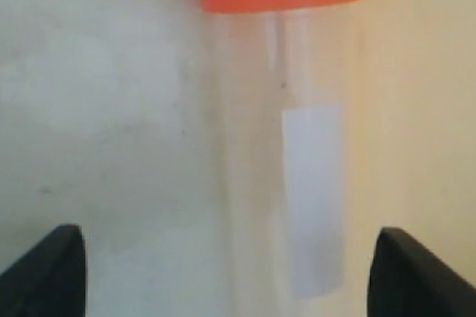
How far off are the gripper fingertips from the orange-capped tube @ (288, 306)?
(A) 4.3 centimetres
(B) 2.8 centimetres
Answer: A
